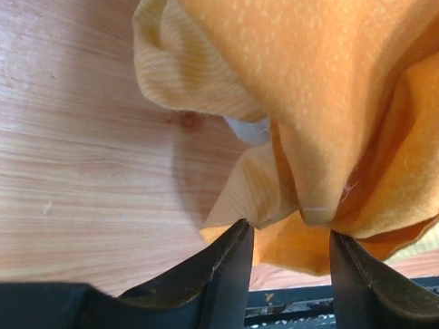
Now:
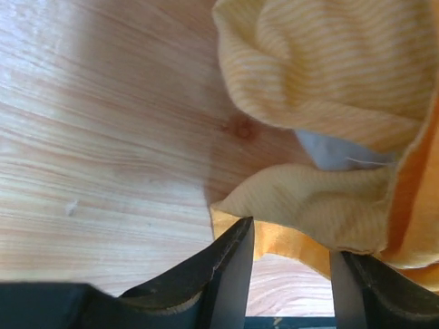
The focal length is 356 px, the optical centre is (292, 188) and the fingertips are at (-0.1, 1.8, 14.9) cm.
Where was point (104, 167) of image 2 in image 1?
[69, 168]
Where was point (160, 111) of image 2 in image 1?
[108, 112]
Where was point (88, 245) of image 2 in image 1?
[69, 239]
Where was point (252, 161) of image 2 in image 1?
[204, 147]
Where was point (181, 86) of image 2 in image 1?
[120, 88]
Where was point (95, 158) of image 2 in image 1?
[59, 161]
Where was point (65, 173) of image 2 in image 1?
[35, 177]
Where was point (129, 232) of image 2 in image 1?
[104, 224]
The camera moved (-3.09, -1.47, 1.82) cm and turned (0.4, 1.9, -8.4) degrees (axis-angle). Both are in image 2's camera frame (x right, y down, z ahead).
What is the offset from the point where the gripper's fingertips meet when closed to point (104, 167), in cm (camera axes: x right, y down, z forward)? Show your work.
Same point in image 1: (69, 168)
Lens distortion: small
Corrected for the turn = (69, 168) rotated by (-0.4, -1.9, 8.4) degrees = (58, 136)
Disparity in x = 58 − 104 = -46 px
Pixels from centre = 58 − 292 = -234 px
Depth = (focal length × move right − pixels from centre × move ahead) / disparity = (356 × (-3.09) − (-234) × 1.82) / (-46) = (-1100.04 − (-425.88)) / (-46) = -674.16 / (-46) = 14.7 cm
Right of the camera = (x − centre x) × depth / focal length = (104 − 292) × 14.7 / 356 = -7.8 cm
Down from the camera = (y − centre y) × depth / focal length = (167 − 188) × 14.7 / 356 = -0.9 cm
From the fingertips = (right, down, depth) − fingertips = (-7.8, -0.9, 14.7) − (-0.1, 1.8, 14.9) = (-7.7, -2.7, -0.2) cm
Would closing now pinch that exact spot? no
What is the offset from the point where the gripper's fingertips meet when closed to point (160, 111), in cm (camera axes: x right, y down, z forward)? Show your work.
Same point in image 1: (108, 112)
Lens distortion: small
Corrected for the turn = (108, 112) rotated by (-0.4, -1.9, 8.4) degrees = (106, 86)
Disparity in x = 106 − 160 = -54 px
Pixels from centre = 106 − 292 = -186 px
Depth = (focal length × move right − pixels from centre × move ahead) / disparity = (356 × (-3.09) − (-186) × 1.82) / (-54) = (-1100.04 − (-338.52)) / (-54) = -761.52 / (-54) = 14.1 cm
Right of the camera = (x − centre x) × depth / focal length = (160 − 292) × 14.1 / 356 = -5.2 cm
Down from the camera = (y − centre y) × depth / focal length = (111 − 188) × 14.1 / 356 = -3.0 cm
From the fingertips = (right, down, depth) − fingertips = (-5.2, -3.0, 14.1) − (-0.1, 1.8, 14.9) = (-5.1, -4.8, -0.8) cm
Would closing now pinch that exact spot? no
